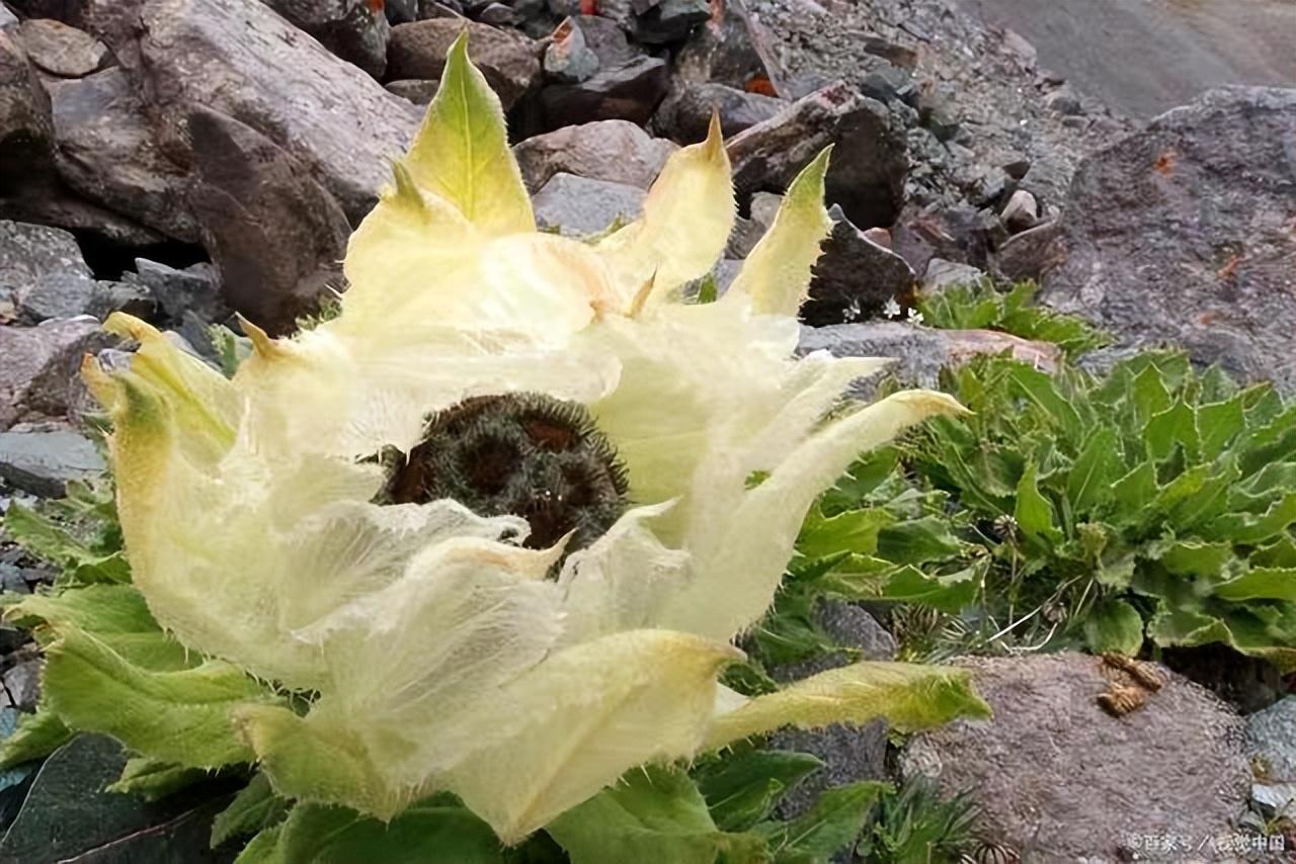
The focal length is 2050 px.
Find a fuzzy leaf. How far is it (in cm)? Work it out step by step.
Pixel: (857, 700)
Edge pixels: (717, 717), (971, 687)
Apparent size = sqrt((971 - 717)**2 + (717 - 687)**2) = 256 px
Real size ~ 5.7 cm
Depth = focal length * real size / apparent size = 2050 * 5.7 / 256 = 45.6 cm
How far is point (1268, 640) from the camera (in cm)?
116.0
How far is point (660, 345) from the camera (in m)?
0.491
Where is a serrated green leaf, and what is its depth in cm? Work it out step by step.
Pixel: (151, 702)
Edge pixels: (47, 674), (275, 702)
Apparent size = sqrt((275 - 47)**2 + (702 - 674)**2) = 230 px
Real size ~ 5.3 cm
Depth = focal length * real size / apparent size = 2050 * 5.3 / 230 = 47.2 cm
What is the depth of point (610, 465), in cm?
50.5
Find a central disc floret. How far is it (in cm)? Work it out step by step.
Pixel: (519, 466)
Edge pixels: (413, 448), (626, 485)
Apparent size = sqrt((626 - 413)**2 + (485 - 448)**2) = 216 px
Real size ~ 5.2 cm
Depth = focal length * real size / apparent size = 2050 * 5.2 / 216 = 49.4 cm
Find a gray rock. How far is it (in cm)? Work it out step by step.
Pixel: (919, 347)
Edge pixels: (800, 345), (1059, 352)
Apparent size = sqrt((1059 - 800)**2 + (352 - 345)**2) = 259 px
Real size ~ 18.5 cm
Depth = focal length * real size / apparent size = 2050 * 18.5 / 259 = 146.4 cm
